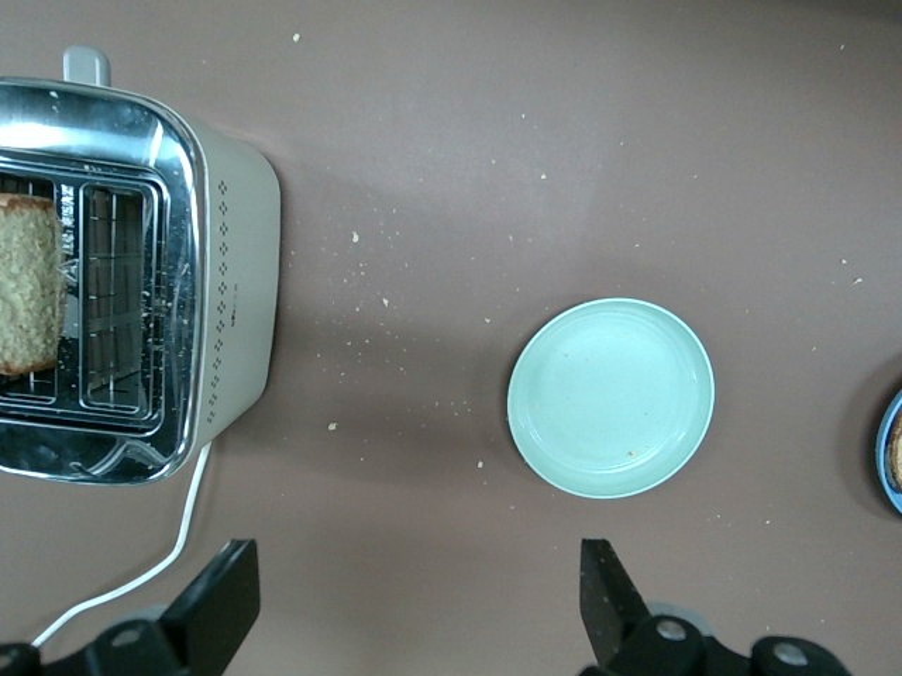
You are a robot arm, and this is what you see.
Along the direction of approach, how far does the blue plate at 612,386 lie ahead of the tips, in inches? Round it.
15 in more.
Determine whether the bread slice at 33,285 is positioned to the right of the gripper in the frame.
no
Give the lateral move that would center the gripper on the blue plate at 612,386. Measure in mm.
Maybe 162 mm to the right.
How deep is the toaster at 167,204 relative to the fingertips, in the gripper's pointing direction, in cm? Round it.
It's 17 cm.
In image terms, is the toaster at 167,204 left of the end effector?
yes
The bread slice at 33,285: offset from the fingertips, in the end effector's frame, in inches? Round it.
You'd move 10 in to the left, 3 in up and 7 in forward.
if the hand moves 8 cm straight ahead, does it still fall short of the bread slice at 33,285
yes
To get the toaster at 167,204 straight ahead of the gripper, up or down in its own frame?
In the end effector's frame, pointing straight at the toaster at 167,204 requires the gripper to move up.
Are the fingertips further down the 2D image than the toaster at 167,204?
Yes.
